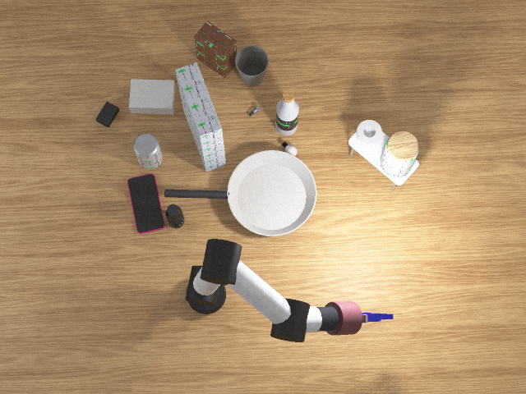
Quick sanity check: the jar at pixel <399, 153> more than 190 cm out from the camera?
yes
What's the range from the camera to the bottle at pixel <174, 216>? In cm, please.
272 cm
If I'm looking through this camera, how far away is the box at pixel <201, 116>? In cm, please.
258 cm
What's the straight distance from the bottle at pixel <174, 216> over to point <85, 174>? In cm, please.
31 cm
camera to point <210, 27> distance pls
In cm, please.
280 cm
